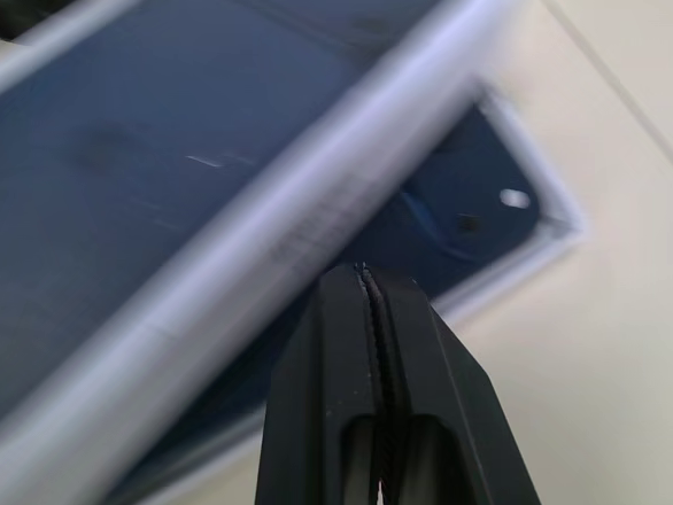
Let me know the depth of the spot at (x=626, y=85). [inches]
8.4 inches, roughly.
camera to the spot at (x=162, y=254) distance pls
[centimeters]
The camera is 9.1 centimeters from the spot at (x=162, y=254).
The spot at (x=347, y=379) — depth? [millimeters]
It's roughly 61 millimeters from the lens.
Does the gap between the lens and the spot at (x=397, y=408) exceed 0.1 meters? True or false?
false
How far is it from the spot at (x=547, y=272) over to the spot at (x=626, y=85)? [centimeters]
~11.3 centimeters
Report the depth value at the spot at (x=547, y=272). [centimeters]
Estimated at 16.8 centimeters.
